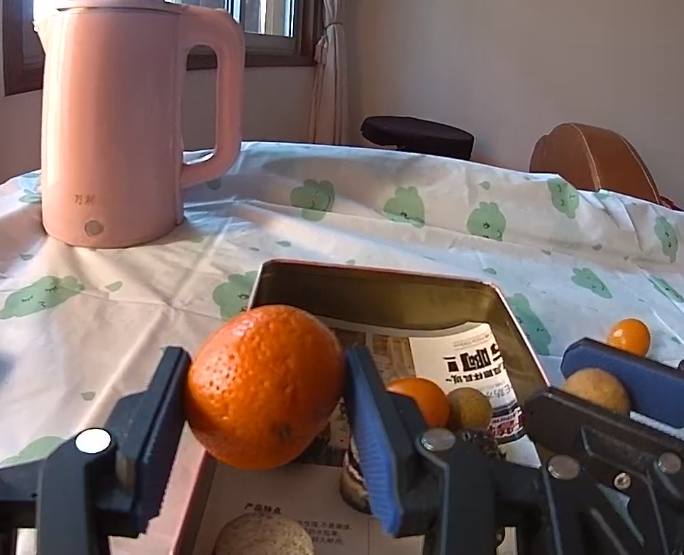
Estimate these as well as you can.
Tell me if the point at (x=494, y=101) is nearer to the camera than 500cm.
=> Yes
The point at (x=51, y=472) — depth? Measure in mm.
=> 60mm
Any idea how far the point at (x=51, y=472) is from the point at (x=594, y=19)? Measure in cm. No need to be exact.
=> 280cm
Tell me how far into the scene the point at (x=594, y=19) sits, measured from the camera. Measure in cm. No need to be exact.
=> 186cm
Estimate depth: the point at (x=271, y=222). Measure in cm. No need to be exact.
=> 40cm
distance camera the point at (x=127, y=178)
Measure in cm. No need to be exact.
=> 32cm
